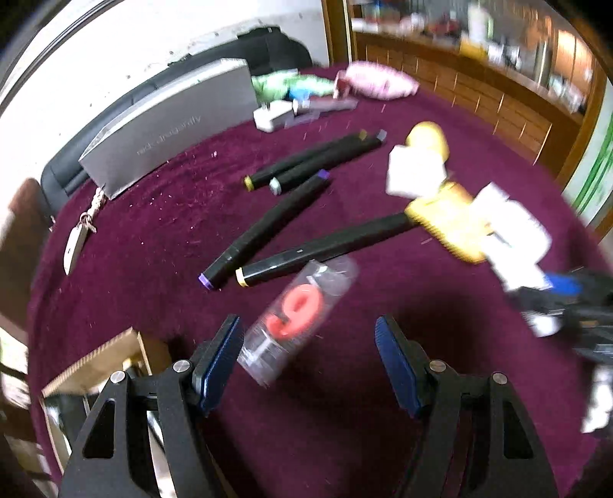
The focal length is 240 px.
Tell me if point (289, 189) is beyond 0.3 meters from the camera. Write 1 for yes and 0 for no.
0
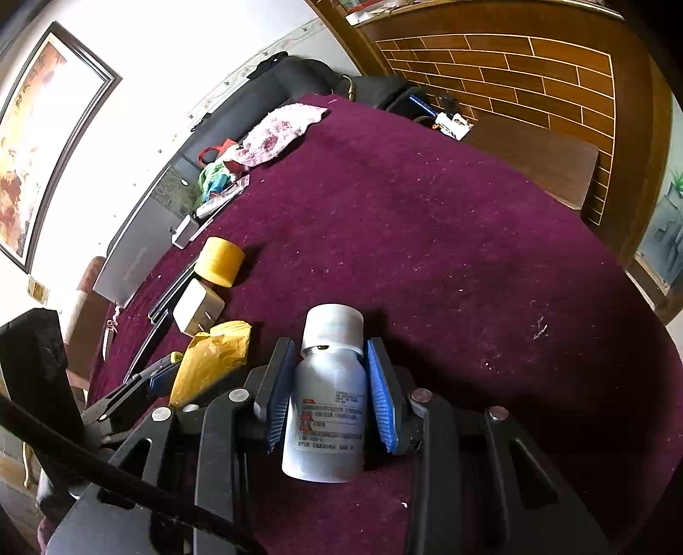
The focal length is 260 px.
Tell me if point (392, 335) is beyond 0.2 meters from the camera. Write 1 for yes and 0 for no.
0
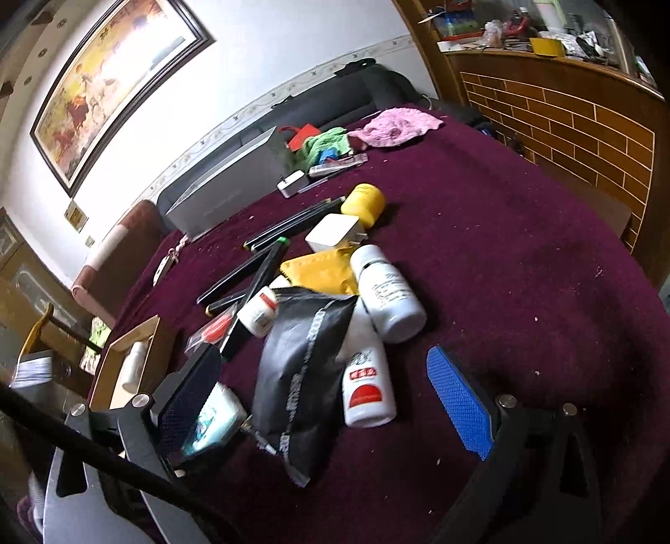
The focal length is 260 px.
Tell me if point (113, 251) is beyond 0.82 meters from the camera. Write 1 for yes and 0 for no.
1
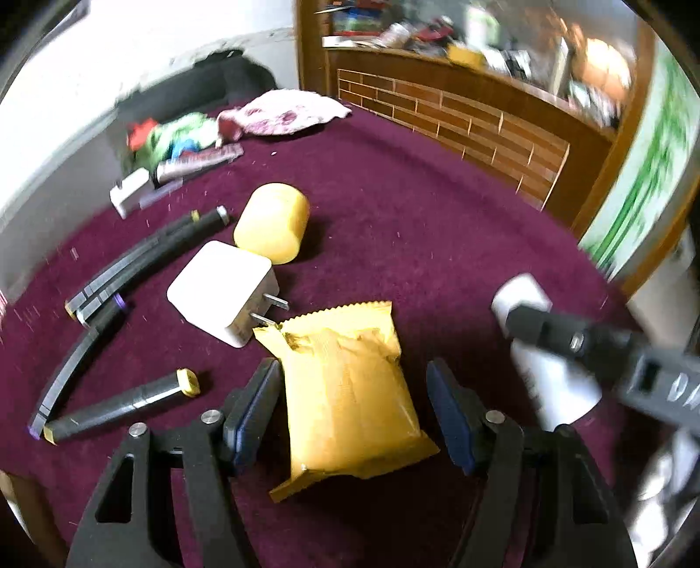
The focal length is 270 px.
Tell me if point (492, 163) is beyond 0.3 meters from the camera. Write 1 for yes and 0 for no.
1
